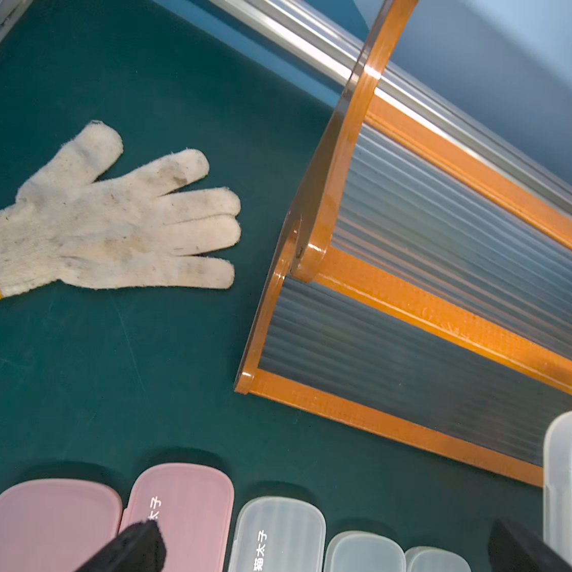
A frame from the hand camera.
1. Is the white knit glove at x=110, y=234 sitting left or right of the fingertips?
Left
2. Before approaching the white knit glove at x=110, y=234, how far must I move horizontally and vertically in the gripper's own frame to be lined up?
17.8 cm to the left, 2.8 cm up
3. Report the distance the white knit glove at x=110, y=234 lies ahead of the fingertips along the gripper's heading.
22.5 cm
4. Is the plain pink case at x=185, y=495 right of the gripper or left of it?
Left
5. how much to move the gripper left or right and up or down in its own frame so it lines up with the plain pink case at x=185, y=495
10.5 cm to the left, 12.9 cm down
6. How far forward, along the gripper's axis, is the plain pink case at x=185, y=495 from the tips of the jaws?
11.5 cm
